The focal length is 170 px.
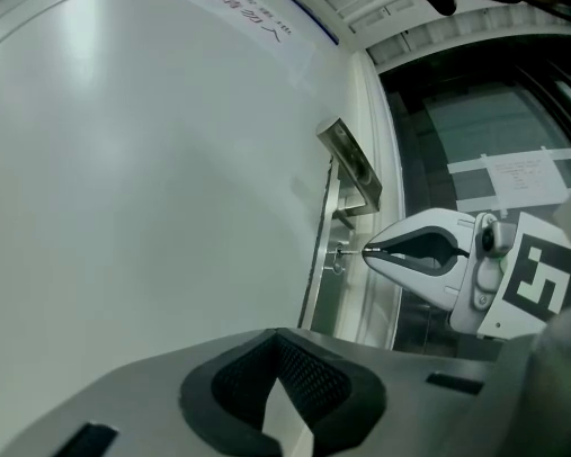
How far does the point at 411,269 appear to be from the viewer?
14.0 cm

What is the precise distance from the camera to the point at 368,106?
0.382 meters

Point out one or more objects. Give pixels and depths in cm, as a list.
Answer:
- small key (344, 252): 22.1 cm
- plate (323, 263): 19.4 cm

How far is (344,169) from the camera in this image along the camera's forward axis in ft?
0.544

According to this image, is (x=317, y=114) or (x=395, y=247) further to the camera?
(x=317, y=114)

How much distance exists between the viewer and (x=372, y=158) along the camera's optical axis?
12.18 inches

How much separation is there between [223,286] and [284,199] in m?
0.103

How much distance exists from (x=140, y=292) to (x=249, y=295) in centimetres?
8.3

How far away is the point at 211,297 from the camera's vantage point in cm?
11.2

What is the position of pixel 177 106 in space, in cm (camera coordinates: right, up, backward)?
(-8.4, 10.1, -10.7)

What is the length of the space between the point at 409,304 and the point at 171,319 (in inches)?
20.31

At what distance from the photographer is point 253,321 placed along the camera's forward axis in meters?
0.133

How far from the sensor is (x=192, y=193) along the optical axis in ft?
0.367

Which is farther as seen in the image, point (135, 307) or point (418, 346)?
point (418, 346)

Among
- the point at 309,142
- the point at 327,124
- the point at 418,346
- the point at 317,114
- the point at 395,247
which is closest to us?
the point at 327,124

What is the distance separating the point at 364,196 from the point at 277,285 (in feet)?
0.459

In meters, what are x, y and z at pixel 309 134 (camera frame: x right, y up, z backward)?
(0.033, 0.130, -0.221)

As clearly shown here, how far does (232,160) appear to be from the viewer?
13.8 cm
